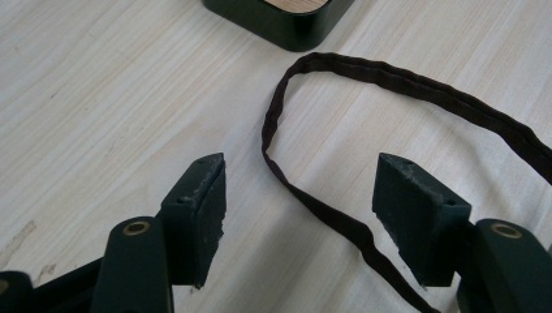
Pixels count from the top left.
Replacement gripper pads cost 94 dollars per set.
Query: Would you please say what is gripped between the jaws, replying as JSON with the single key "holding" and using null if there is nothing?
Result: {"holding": null}
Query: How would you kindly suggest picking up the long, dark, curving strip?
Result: Pinch one section gently, then lift slowly
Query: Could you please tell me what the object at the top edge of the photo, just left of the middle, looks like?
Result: A dark green, round-cornered container
Query: What's farther from the viewpoint: the spot at pixel x=387, y=179 or the strap at x=313, y=202?
Result: strap at x=313, y=202
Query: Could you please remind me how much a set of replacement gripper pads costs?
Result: A set of replacement gripper pads costs 94 dollars.
Query: From this vantage point, how far off is the spot at pixel x=452, y=218 (cm)? Round it.
Result: 7
Query: Can you tell if the spot at pixel x=69, y=174 is more than 8.8 cm away from the camera? Yes or no?
Result: yes
Query: I want the one farther from the camera, the spot at pixel x=202, y=72 or the spot at pixel x=331, y=254.
Result: spot at pixel x=202, y=72
